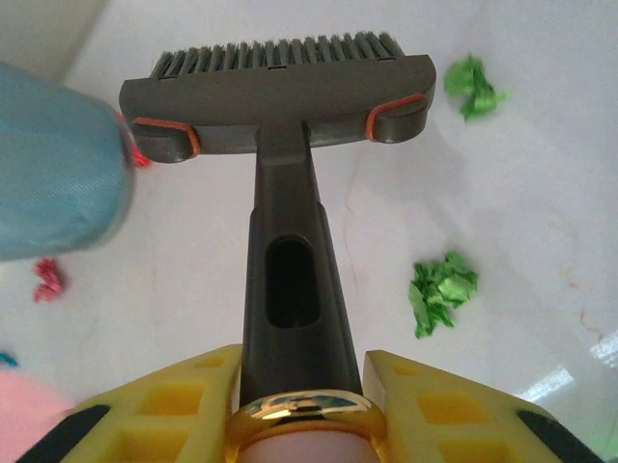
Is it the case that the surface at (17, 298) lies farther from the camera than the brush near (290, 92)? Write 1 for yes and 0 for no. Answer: 1
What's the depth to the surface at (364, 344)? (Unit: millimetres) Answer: 360 mm.
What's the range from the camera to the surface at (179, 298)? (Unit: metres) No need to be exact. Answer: 0.45 m.
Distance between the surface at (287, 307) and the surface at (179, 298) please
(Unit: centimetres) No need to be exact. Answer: 40 cm.
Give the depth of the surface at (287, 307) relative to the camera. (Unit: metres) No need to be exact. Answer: 0.09 m.
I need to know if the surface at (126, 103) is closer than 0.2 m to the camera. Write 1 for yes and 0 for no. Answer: 1
